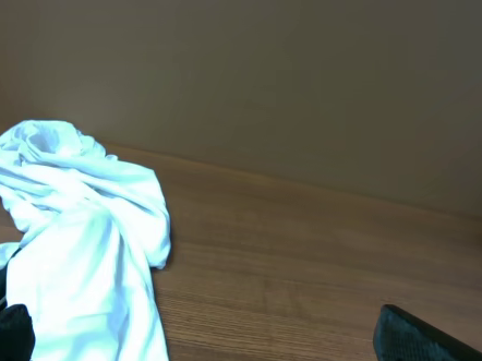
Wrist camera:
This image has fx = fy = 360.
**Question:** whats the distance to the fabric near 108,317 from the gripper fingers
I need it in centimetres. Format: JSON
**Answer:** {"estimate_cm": 18.3}

